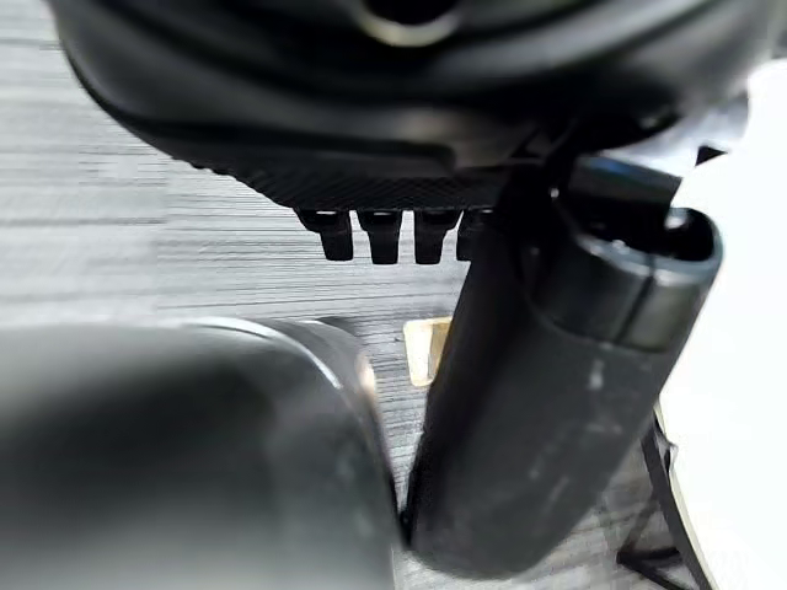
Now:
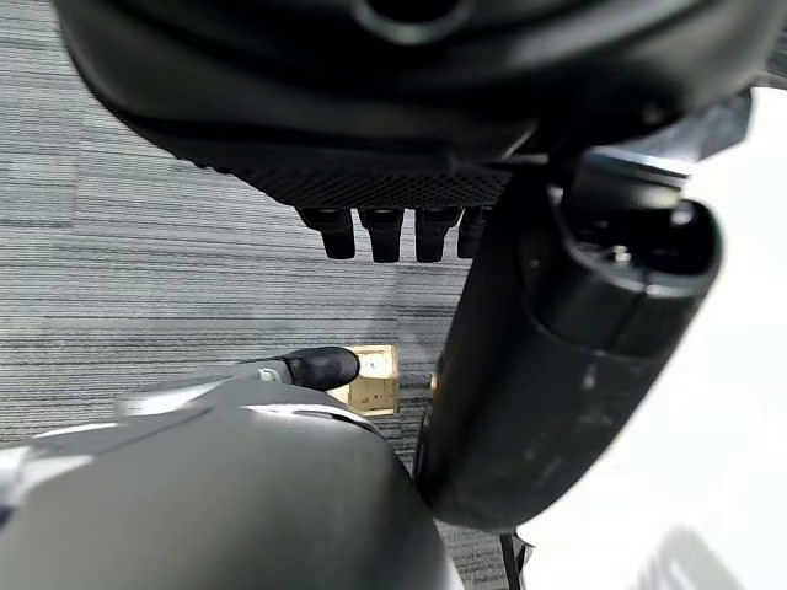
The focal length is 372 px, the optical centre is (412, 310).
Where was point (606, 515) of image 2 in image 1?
[725, 426]
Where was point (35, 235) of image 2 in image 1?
[134, 231]
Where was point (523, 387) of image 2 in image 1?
on the gripper
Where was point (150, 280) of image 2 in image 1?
[244, 269]
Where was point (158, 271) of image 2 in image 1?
[250, 259]
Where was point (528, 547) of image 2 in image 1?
[669, 454]
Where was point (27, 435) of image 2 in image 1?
hidden
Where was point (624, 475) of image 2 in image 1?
[735, 393]
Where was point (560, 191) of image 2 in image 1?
on the gripper
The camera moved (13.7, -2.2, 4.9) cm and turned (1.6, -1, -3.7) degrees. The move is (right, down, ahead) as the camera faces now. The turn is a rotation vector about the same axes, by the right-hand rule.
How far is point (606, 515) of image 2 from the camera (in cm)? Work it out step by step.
In image 1: (725, 426)
Lens distortion: small
Corrected for the turn = (725, 426) rotated by (-1.6, 1, 3.7) degrees = (731, 460)
Shift in x = 731 − 606 = 125 px
Pixels from centre = 731 − 412 = 319 px
Depth = (focal length × move right − pixels from centre × move ahead) ÷ shift = (372 × 13.7 − 319 × 4.9) ÷ 125 = (5096.4 − 1563.1) ÷ 125 = 3533.3 ÷ 125 = 28.3 cm
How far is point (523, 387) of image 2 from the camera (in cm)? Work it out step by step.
In image 1: it moves with the camera, so can't triangulate
Estimated depth ≈ 6.0 cm
